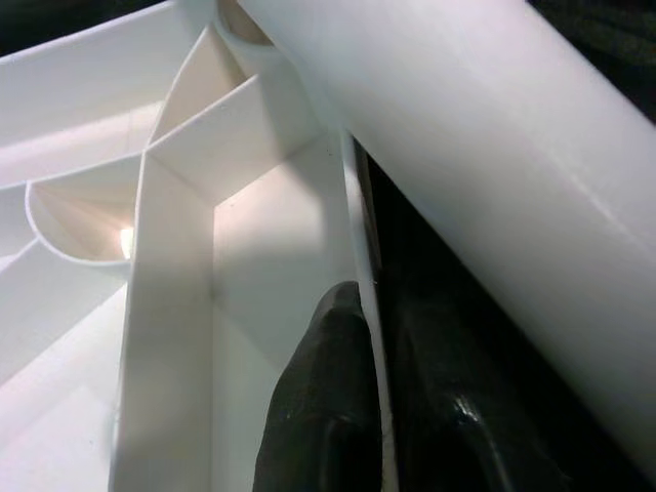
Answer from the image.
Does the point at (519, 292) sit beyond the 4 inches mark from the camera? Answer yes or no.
No.
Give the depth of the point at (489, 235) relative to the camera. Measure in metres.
Its depth is about 0.063 metres.
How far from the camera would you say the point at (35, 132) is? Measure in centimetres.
Maybe 17.6 centimetres.
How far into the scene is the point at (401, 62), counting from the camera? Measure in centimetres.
Close to 6.4 centimetres.
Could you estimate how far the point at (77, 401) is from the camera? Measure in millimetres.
Roughly 127 millimetres from the viewpoint.
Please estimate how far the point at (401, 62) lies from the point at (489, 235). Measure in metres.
approx 0.030 metres
